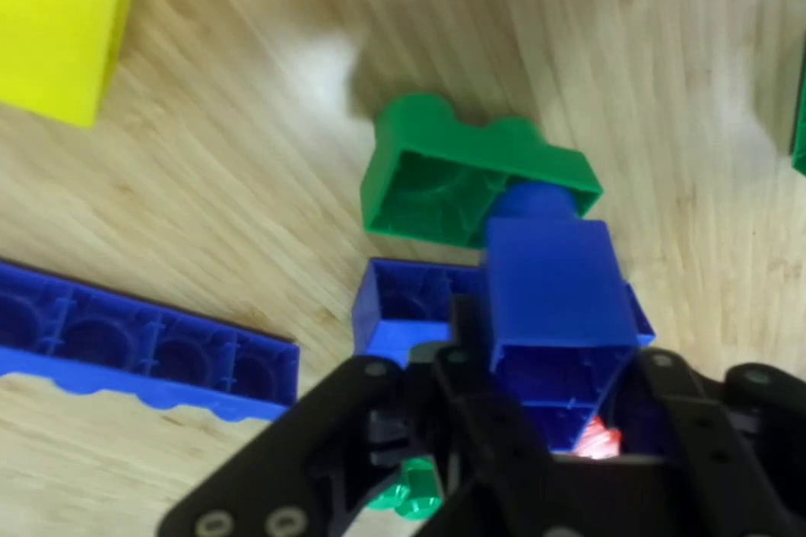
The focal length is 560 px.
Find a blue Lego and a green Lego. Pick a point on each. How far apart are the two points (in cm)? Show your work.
Blue Lego: at (562, 278), depth ≈ 13.5 cm
Green Lego: at (477, 154), depth ≈ 15.4 cm
Offset across the image ≈ 3.9 cm
Depth offset = 15.4 - 13.5 = 1.9 cm
Distance = √(offset across the image² + depth offset²) = √(3.9² + 1.9²) = 4.3 cm
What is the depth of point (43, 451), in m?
0.303
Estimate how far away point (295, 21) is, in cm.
14.6
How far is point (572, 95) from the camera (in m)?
0.178
